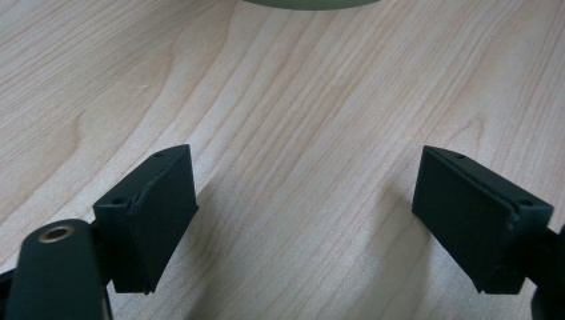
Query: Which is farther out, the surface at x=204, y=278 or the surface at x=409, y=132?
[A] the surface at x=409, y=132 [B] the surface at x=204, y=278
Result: [A]
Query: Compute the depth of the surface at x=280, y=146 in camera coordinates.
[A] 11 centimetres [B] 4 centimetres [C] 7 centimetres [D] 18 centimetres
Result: [A]
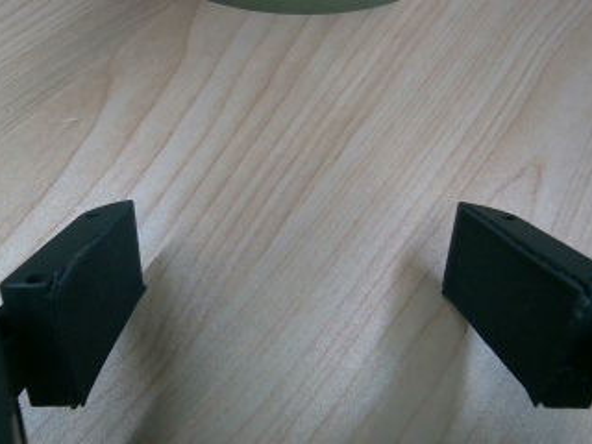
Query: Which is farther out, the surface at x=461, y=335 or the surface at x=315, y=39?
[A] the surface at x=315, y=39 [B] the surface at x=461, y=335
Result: [A]
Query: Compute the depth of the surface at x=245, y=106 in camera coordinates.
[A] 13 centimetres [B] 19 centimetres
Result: [A]
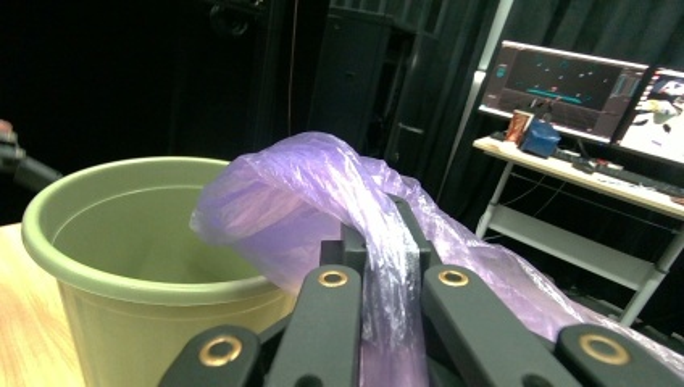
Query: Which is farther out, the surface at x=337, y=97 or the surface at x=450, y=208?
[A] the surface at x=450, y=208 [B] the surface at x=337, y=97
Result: [A]
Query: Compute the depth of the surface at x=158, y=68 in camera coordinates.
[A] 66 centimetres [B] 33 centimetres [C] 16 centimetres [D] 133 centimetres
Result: [D]
